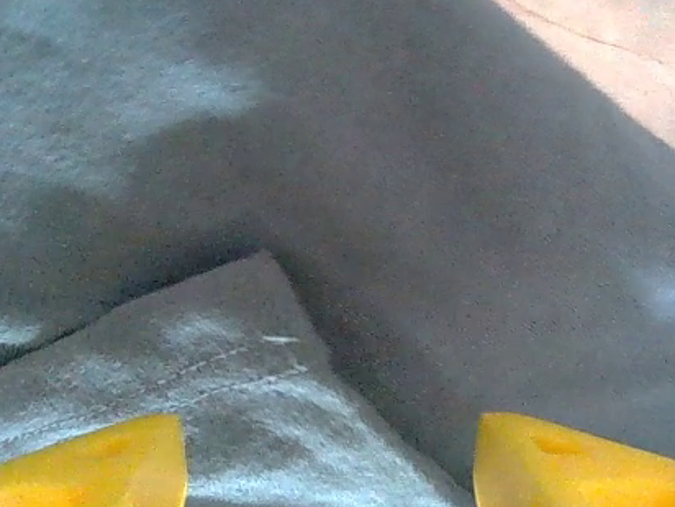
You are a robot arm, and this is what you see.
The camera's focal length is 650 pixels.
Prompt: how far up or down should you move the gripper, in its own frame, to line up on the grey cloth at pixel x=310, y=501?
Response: 33 millimeters down

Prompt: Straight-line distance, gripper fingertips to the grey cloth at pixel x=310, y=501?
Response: ~37 millimeters

